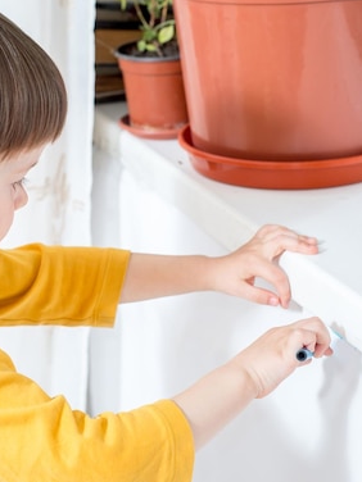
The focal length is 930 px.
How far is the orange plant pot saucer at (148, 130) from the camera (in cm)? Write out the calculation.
Endpoints: (118, 123), (179, 133)
Actual span ≈ 7.5 cm
Apparent span = √((179 − 118)² + (133 − 123)²) = 62 px
Depth = focal length × actual span / apparent span = 930 × 7.5 / 62 = 112.5 cm
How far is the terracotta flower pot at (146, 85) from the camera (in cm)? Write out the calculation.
Endpoints: (134, 42), (134, 134)
Actual span ≈ 11.2 cm
Apparent span = 134 − 42 = 92 px
Depth = focal length × actual span / apparent span = 930 × 11.2 / 92 = 113.2 cm
